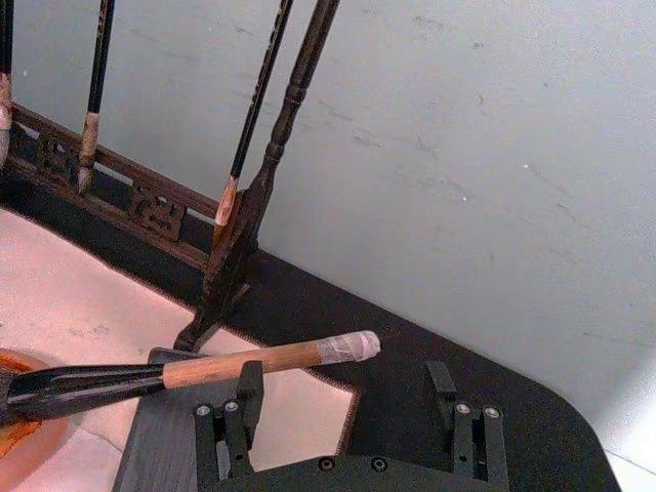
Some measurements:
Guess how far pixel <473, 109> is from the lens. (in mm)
About 382 mm.
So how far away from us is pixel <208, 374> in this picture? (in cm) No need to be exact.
About 21 cm.
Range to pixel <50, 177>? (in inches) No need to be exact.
About 13 in.
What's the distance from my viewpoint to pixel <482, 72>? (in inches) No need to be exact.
About 15 in.
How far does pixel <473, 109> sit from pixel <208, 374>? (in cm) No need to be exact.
About 33 cm.
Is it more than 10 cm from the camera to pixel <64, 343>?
Yes.
